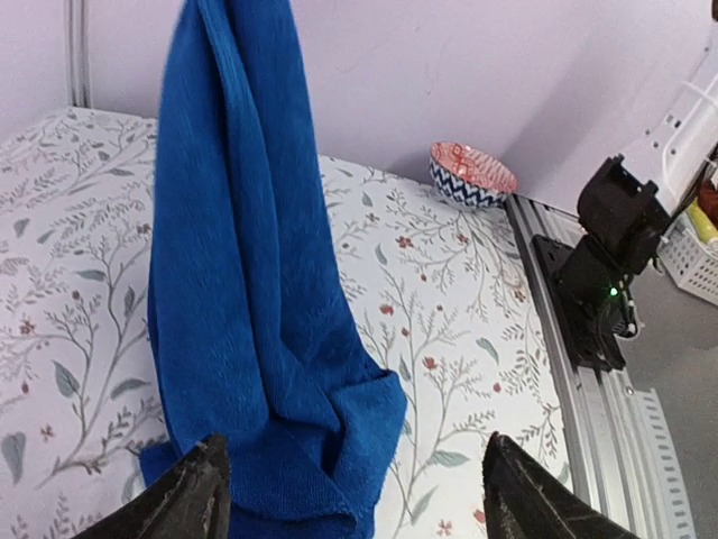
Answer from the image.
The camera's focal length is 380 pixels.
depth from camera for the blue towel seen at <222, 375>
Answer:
145 millimeters
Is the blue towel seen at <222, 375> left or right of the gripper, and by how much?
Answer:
54 millimeters left
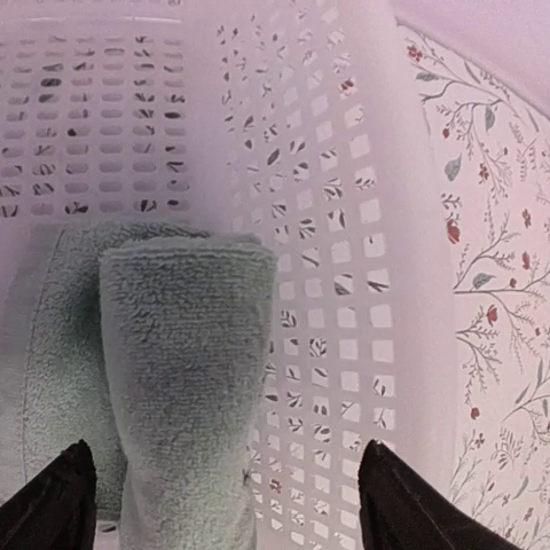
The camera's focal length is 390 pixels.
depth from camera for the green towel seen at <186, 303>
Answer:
124 millimeters
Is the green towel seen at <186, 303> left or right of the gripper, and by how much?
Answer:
13 millimeters left
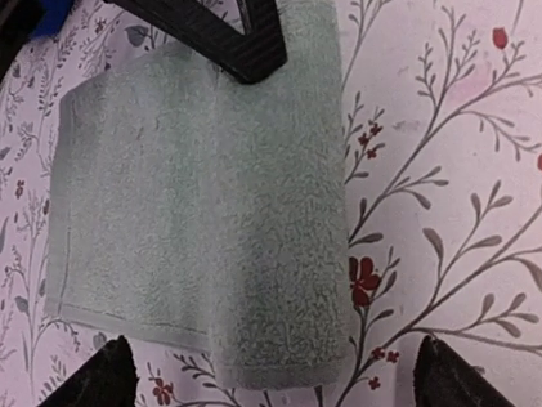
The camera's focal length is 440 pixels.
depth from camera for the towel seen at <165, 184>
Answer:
184 millimeters
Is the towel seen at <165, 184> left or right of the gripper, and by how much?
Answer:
48 millimeters left
